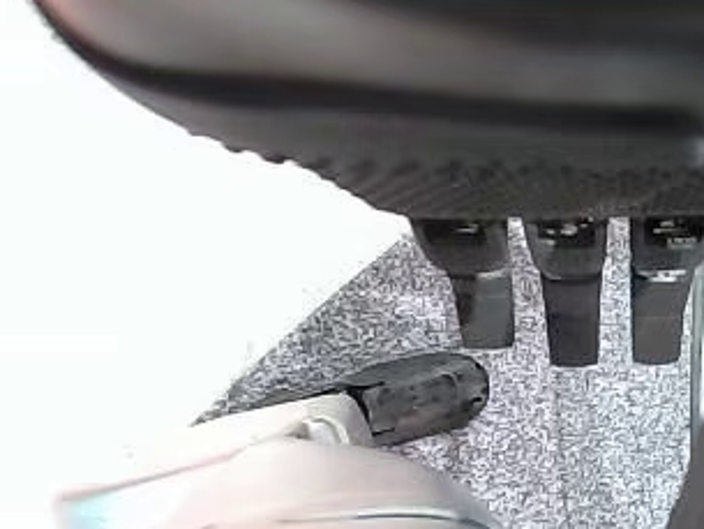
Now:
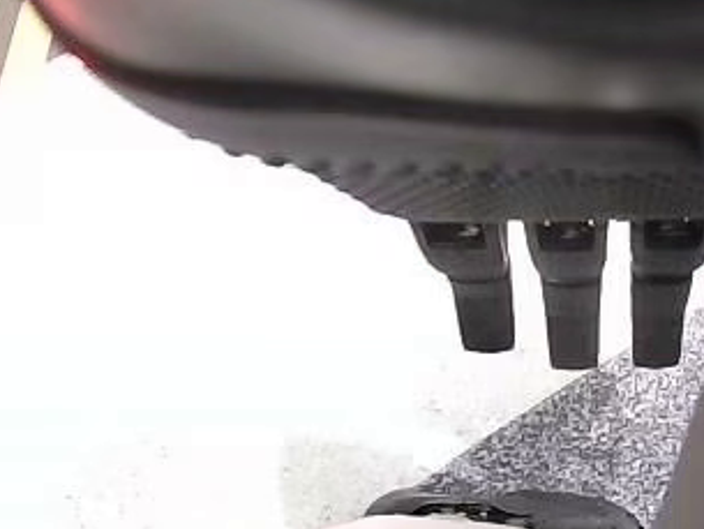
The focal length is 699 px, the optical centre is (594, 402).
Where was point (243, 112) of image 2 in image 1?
on the gripper
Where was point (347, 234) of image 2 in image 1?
[75, 188]
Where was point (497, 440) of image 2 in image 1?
[272, 359]
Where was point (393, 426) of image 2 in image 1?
[170, 363]
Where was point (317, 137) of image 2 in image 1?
on the gripper
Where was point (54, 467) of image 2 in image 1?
out of view
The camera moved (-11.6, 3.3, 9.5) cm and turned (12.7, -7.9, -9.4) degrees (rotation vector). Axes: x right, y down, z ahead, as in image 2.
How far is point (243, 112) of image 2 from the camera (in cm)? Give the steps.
Match in image 1: it moves with the camera, so can't triangulate
Depth by eye ~ 6.2 cm
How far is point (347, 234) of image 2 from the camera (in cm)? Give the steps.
Match in image 1: (75, 188)
Lens distortion: small
With the camera's turn undone = (75, 188) rotated by (-12.7, 7.9, 9.4) degrees = (256, 296)
Shift in x = 256 - 347 = -91 px
Pixels from centre = 256 - 594 = -338 px
Depth = (focal length * move right - pixels from centre * move ahead) / shift = (699 * (-11.6) - (-338) * 9.5) / (-91) = (-8108.4 - (-3211)) / (-91) = -4897.4 / (-91) = 53.8 cm
